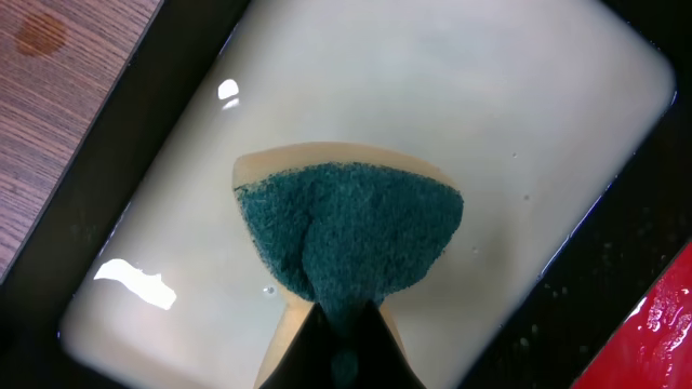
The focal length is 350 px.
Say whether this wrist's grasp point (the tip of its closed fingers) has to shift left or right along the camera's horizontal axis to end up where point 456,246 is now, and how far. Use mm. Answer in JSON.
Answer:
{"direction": "right", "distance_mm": 51}

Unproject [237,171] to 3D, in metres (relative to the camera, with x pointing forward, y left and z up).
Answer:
(0.146, 0.045, 0.010)

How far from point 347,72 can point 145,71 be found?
74 mm

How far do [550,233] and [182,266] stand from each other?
0.546 ft

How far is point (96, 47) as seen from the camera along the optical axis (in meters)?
0.141

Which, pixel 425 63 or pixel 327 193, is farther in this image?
pixel 425 63

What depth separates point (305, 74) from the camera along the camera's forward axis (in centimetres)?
14.4

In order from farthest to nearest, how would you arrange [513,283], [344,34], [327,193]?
1. [513,283]
2. [344,34]
3. [327,193]

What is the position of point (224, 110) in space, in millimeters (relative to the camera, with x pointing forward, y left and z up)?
(144, 50, 35)

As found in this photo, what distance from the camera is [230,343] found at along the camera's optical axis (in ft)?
0.526

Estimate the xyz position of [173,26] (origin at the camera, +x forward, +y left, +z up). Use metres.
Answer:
(0.108, 0.054, 0.052)

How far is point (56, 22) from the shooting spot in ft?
0.455

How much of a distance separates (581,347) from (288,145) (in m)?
0.140

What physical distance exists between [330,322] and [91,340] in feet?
0.447

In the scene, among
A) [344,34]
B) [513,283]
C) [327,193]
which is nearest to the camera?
[327,193]

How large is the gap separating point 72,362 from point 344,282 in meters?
0.145

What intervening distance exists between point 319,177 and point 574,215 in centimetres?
13.2

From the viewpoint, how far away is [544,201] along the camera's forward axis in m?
0.158

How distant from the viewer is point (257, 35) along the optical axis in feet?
0.460

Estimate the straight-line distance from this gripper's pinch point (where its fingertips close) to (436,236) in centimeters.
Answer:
3.5

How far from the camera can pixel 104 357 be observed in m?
0.156

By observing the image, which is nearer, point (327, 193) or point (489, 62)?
point (327, 193)

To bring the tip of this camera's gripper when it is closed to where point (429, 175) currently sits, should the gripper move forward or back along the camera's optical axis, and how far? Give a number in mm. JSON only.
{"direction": "forward", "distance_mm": 58}

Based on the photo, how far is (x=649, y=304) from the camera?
16.9cm

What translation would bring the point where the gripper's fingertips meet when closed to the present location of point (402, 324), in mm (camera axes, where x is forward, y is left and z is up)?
(69, -27, -27)

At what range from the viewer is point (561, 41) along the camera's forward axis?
148 millimetres
